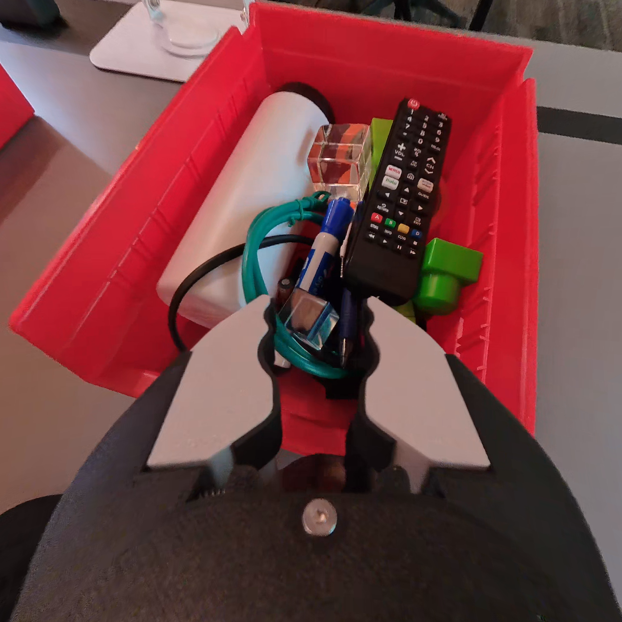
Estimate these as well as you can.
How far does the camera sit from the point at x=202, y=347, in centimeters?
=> 9.5 centimeters
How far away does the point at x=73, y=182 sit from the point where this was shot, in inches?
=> 11.7 inches
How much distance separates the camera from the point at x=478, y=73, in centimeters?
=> 22.0 centimeters
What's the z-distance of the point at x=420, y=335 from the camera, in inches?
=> 3.9 inches
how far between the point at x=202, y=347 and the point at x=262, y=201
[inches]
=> 5.0 inches
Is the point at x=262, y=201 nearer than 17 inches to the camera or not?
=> yes
